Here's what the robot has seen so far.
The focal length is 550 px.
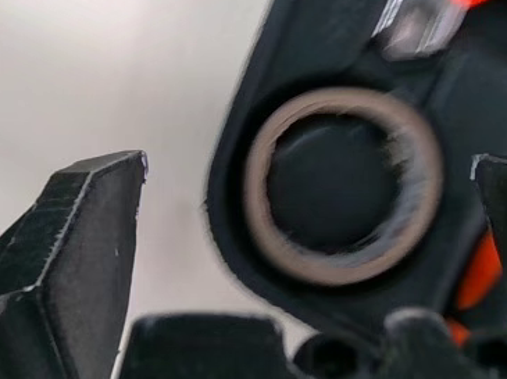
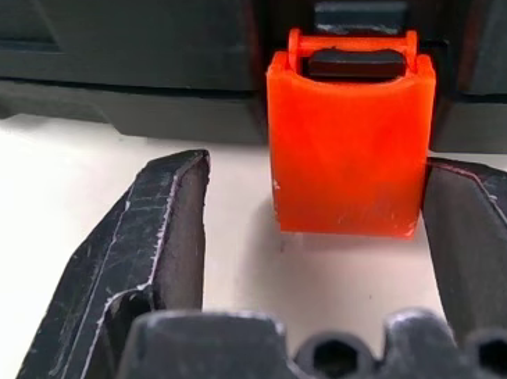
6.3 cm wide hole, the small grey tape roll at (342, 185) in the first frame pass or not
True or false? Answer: True
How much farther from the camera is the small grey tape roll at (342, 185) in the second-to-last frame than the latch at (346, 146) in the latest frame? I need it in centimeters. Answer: 3.2
